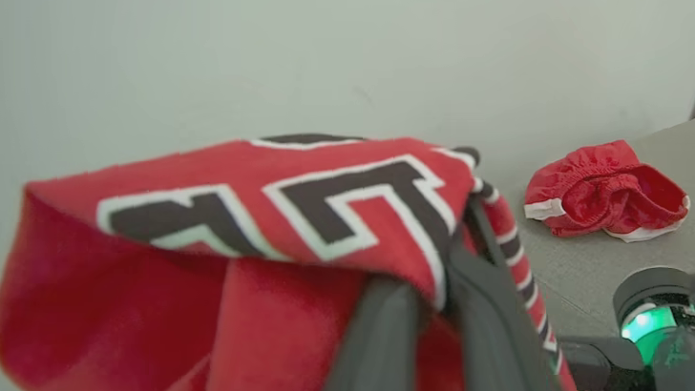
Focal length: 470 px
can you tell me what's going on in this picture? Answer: a dark gripper is holding up a red cloth with a black and white pattern, with another crumpled red garment lying on a pale grey surface and a dark device with a green light at the lower right.
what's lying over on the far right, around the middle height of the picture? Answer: it's a crumpled red garment with white trim that looks like a pair of shorts.
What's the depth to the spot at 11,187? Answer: 54.0 cm
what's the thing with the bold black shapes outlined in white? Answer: a piece of red fabric
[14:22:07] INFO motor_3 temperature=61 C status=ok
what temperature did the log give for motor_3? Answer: the log says motor_3 was at 61 c.
